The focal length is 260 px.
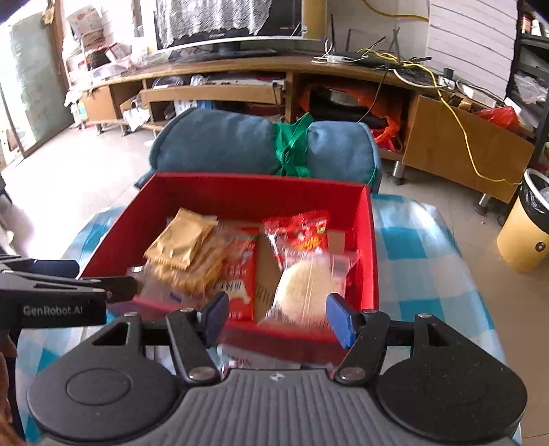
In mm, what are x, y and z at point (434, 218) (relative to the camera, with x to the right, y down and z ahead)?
(224, -29, 315)

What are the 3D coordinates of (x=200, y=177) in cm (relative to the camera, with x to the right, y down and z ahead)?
(-9.6, -7.7, 30.6)

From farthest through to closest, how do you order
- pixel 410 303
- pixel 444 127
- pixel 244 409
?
1. pixel 444 127
2. pixel 410 303
3. pixel 244 409

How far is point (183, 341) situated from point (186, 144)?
32.6 centimetres

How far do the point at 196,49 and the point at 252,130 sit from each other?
3.538ft

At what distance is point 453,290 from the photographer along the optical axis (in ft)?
0.80

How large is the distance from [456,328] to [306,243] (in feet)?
0.64

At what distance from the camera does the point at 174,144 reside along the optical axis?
33.0cm

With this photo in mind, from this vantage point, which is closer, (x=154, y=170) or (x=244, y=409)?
(x=244, y=409)

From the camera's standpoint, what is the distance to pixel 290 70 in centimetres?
67.4

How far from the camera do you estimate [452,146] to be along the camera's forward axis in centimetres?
58.6

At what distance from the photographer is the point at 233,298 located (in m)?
0.25

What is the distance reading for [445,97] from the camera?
0.53 metres

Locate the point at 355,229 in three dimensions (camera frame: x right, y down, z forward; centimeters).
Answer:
(9.5, -1.1, 29.6)

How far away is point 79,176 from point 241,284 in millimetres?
1328

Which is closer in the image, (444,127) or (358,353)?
(358,353)

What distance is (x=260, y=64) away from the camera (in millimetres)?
683

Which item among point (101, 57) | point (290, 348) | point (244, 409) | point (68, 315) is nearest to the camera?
point (244, 409)

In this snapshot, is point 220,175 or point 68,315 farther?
point 220,175

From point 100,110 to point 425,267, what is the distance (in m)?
1.77

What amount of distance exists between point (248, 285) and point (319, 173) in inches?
7.58

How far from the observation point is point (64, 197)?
3.021 ft

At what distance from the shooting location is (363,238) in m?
0.25
